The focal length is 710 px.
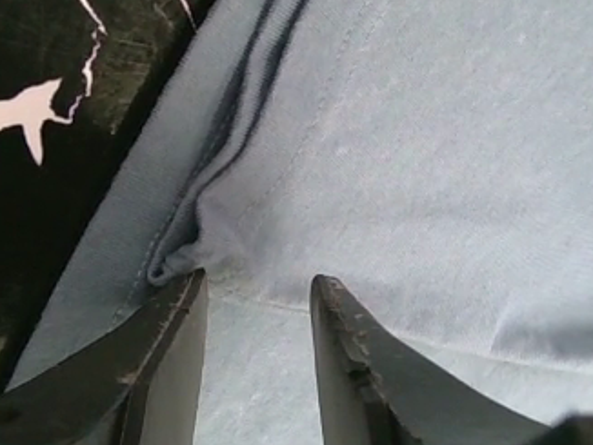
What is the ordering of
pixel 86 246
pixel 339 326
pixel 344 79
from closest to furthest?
pixel 339 326
pixel 86 246
pixel 344 79

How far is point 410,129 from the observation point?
0.176m

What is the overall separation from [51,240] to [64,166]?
0.048 ft

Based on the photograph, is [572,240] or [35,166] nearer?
[35,166]

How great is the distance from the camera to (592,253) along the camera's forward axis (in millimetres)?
265

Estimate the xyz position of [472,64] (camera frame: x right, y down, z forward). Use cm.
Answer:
(4.4, -4.0, 18.0)

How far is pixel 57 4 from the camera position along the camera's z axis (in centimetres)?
11.0

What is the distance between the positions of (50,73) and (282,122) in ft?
0.168

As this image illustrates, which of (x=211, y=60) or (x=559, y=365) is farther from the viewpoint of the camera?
(x=559, y=365)

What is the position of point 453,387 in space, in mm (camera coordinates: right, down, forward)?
(20, 21, 90)

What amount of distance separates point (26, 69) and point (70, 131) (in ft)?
0.045

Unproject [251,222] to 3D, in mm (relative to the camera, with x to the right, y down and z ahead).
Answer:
(-10, 0, 155)

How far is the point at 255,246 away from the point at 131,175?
3.8cm

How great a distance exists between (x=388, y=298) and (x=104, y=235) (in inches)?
3.69

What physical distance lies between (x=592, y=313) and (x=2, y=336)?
23.7 centimetres

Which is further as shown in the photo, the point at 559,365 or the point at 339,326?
the point at 559,365

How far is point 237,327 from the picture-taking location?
0.551ft

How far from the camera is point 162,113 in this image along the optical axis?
0.129 metres

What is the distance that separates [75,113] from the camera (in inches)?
4.72

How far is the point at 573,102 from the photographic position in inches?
8.27

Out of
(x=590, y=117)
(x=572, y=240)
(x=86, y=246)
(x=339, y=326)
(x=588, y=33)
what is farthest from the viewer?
(x=572, y=240)

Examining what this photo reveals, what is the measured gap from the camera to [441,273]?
213 millimetres

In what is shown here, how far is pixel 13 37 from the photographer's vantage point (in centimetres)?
10.7
